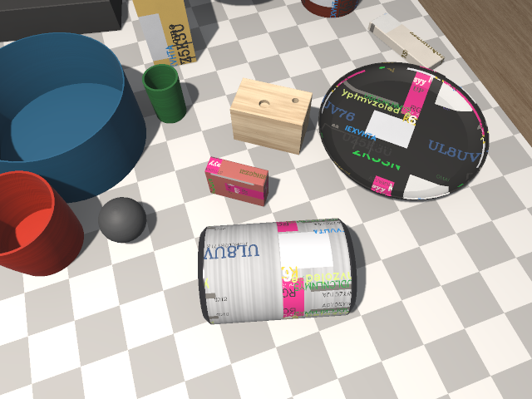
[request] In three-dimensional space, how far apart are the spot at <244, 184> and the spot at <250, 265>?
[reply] 9 cm.
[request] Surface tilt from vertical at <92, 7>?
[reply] 1°.
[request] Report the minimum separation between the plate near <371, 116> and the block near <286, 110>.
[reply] 1 cm.
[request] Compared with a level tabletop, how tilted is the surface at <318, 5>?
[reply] 89°.
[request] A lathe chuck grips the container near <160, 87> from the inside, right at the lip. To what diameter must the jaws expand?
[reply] 3 cm.
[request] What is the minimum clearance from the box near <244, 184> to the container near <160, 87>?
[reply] 8 cm.
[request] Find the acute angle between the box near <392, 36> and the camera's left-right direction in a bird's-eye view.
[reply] 54°.
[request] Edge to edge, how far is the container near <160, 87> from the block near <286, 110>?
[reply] 6 cm.
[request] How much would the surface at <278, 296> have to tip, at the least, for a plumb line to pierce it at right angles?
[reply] 46°.
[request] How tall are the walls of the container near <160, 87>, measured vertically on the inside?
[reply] 5 cm.
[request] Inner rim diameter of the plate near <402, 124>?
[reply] 16 cm.
